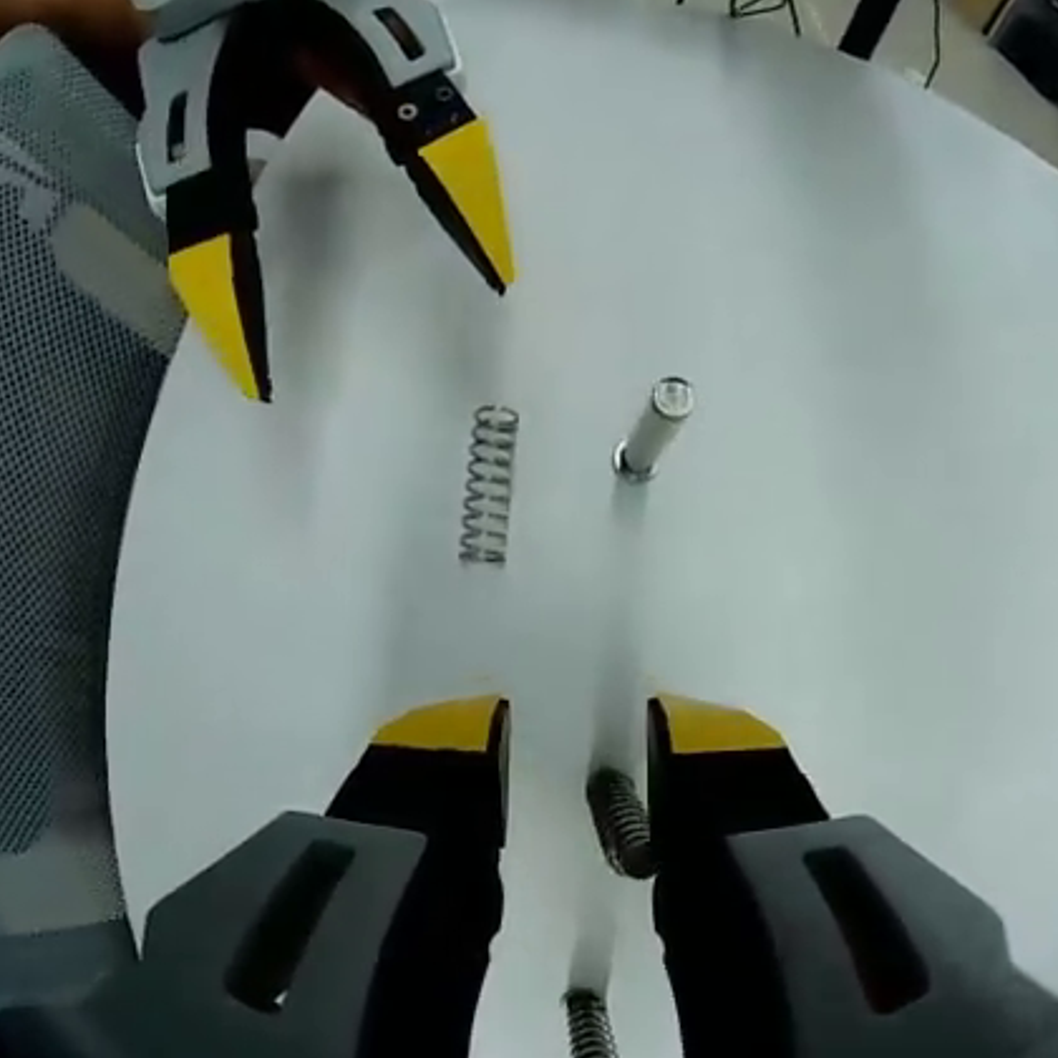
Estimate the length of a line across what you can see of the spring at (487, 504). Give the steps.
Actual size: about 5.5 cm
Opposite edges: (482, 562), (496, 407)
Size in pixels = sqrt((496 - 482)^2 + (562 - 407)^2) = 156 px
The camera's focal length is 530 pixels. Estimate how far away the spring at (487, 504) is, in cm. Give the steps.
Depth = focal length * actual size / size in pixels = 530 * 5.5 / 156 = 18.7 cm
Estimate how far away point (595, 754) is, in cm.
15.8
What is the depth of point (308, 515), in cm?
17.6
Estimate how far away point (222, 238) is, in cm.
11.1
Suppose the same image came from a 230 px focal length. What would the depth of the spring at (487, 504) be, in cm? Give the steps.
Depth = focal length * actual size / size in pixels = 230 * 5.5 / 156 = 8.1 cm
